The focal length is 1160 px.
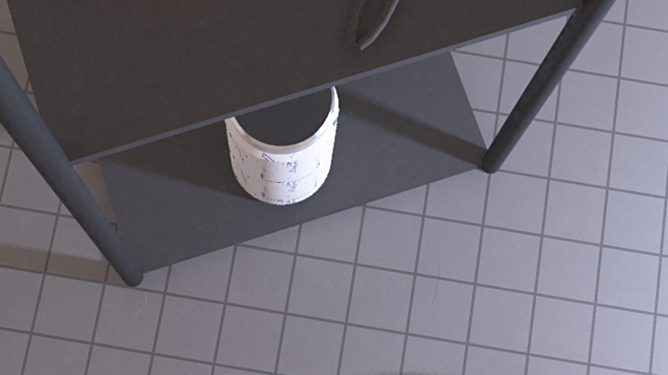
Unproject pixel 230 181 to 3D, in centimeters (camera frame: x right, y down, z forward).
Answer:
(-7.9, -0.5, 88.4)

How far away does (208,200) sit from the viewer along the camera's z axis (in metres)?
0.880

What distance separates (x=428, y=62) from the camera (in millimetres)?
915

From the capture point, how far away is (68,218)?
880mm

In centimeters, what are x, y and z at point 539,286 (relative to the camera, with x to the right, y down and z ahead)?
(15.5, 7.5, 88.3)

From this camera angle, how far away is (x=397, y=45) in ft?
1.934

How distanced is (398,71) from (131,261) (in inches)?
10.31

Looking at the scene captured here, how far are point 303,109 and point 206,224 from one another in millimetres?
168

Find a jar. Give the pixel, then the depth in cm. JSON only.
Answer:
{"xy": [284, 147], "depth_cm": 74.2}

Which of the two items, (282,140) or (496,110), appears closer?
(282,140)

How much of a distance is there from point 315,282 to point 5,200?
24.5 centimetres

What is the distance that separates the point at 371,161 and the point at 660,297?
24.2 cm

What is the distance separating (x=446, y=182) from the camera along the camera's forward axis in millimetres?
900

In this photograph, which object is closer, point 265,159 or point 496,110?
point 265,159

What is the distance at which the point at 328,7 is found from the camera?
0.593m

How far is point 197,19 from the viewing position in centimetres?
58.8

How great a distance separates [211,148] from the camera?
0.890 meters
